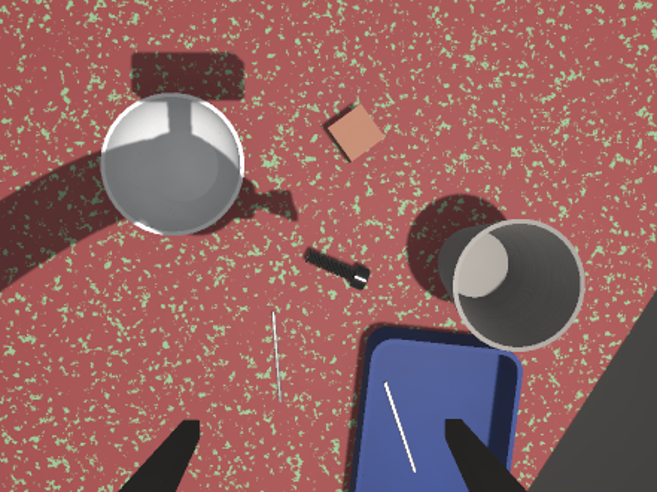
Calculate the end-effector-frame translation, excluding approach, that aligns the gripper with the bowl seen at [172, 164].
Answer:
Correction is 4.7 inches left and 3.1 inches up.
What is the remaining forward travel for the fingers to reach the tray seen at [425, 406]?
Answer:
The tray: 11.8 inches.
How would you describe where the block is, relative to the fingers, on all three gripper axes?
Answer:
Looks like 1.0 inches right, 4.0 inches up and 10.7 inches forward.
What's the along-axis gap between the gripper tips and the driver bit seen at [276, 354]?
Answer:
That'd be 11.7 inches.
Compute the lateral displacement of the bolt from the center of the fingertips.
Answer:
My estimate is 0.5 inches right.
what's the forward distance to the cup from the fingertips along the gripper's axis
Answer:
About 11.3 inches.
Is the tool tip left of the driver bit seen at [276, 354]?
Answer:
No.
